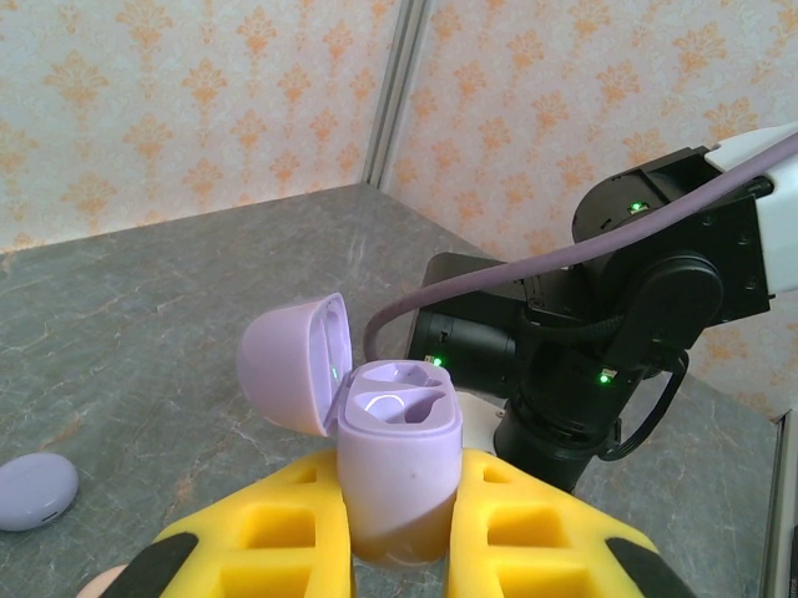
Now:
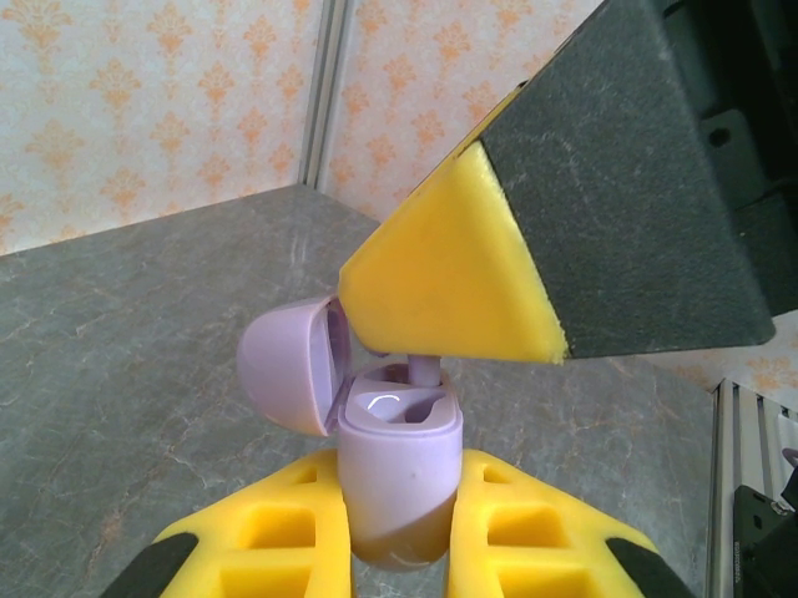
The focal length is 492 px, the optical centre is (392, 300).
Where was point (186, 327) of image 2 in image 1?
[254, 312]
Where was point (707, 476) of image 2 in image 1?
[765, 508]
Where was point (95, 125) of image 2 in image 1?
[183, 119]
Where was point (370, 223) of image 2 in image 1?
[431, 225]
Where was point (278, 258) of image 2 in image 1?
[341, 254]
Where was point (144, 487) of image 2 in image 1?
[212, 457]
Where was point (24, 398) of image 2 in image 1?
[112, 365]
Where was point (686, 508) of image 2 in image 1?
[740, 538]
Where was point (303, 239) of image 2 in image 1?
[365, 237]
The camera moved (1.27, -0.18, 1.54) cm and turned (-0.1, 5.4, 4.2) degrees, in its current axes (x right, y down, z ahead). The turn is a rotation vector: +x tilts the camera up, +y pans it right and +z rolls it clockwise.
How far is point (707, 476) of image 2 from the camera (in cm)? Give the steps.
Match in image 1: (765, 508)
Lens distortion: small
With the camera's turn undone = (765, 508) rotated by (0.1, -5.4, -4.2) degrees = (709, 469)
Parallax in y = 469 − 476 = -7 px, too small to triangulate
Depth ≈ 48.7 cm
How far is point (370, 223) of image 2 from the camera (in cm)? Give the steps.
Match in image 1: (431, 225)
Lens distortion: small
With the camera's turn undone = (431, 225) rotated by (0.1, -5.4, -4.2) degrees = (379, 223)
Parallax in x = 379 − 370 = 9 px, too small to triangulate
Depth ≈ 79.1 cm
